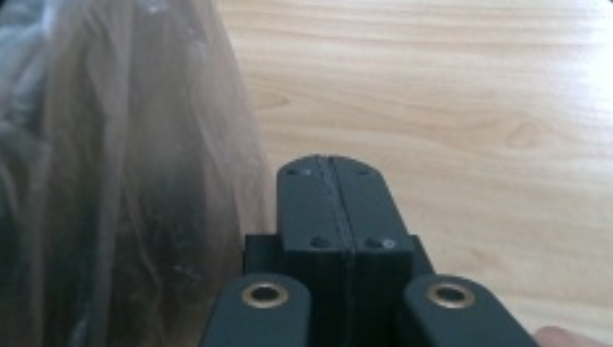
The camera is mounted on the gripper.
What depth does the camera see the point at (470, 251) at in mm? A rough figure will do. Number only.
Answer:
201
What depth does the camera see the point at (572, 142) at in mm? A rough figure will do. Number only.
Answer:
221
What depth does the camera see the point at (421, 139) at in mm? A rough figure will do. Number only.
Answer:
239
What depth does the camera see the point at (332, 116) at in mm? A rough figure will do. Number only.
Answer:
260
